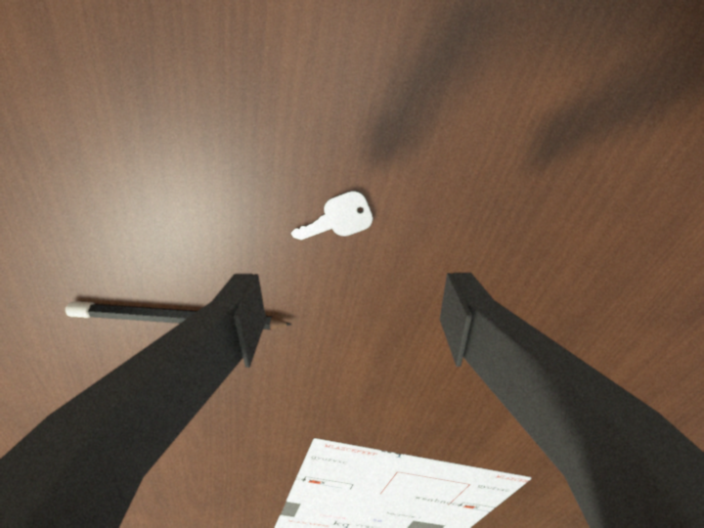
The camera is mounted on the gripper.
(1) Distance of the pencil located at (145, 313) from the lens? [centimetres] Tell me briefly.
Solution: Roughly 19.9 centimeters from the viewpoint.
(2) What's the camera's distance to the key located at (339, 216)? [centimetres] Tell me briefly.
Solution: Roughly 16.6 centimeters.
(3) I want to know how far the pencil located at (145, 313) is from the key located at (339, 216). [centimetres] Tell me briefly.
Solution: It comes to 13.3 centimeters.
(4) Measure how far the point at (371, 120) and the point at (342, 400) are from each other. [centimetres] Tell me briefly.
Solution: It comes to 19.9 centimeters.
